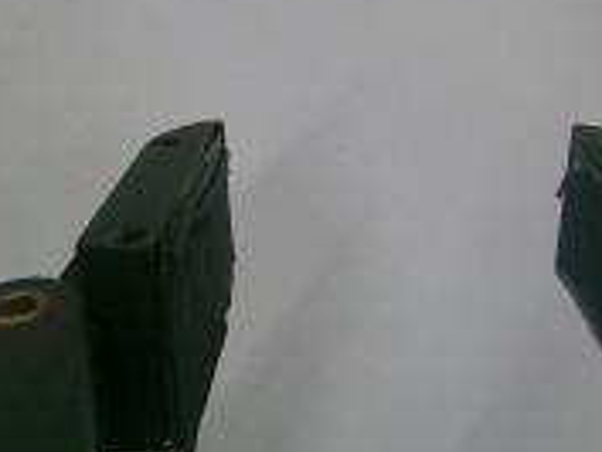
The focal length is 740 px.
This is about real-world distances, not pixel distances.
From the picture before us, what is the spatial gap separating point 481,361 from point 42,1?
0.136m

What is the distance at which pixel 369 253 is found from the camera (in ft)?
0.566

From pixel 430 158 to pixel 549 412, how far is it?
6.7cm

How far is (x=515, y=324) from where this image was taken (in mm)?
172

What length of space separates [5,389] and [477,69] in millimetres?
161

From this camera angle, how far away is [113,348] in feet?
0.264

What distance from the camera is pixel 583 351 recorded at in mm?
172

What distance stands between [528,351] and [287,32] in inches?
3.93

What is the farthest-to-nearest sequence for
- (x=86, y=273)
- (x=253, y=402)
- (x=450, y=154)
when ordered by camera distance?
1. (x=450, y=154)
2. (x=253, y=402)
3. (x=86, y=273)

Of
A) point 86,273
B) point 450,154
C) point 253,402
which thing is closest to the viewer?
point 86,273

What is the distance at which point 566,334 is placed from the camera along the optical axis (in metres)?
0.173

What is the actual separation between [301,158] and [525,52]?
0.074 meters

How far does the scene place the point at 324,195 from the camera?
176mm

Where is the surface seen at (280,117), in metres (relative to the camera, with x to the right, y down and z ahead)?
(-0.005, -0.027, 0.181)

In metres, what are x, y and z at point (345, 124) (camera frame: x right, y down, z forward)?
(0.011, -0.026, 0.184)

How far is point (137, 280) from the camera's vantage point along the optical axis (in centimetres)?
7.8

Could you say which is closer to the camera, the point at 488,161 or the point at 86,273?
the point at 86,273

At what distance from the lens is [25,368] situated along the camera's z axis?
68 millimetres

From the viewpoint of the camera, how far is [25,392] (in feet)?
0.214

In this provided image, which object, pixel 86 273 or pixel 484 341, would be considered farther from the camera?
pixel 484 341

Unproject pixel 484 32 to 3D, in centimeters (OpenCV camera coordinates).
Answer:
(5.2, -5.4, 20.1)
